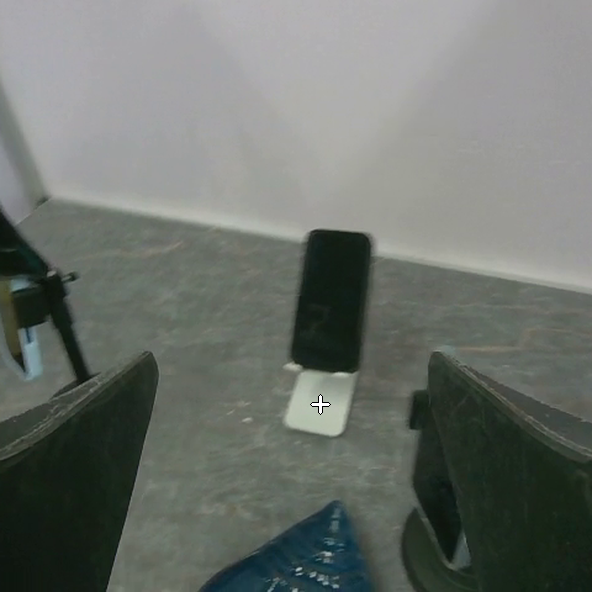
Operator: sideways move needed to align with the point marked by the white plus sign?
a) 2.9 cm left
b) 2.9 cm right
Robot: b
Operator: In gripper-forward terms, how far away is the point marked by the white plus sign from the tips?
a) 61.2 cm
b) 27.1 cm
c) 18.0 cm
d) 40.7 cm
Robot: c
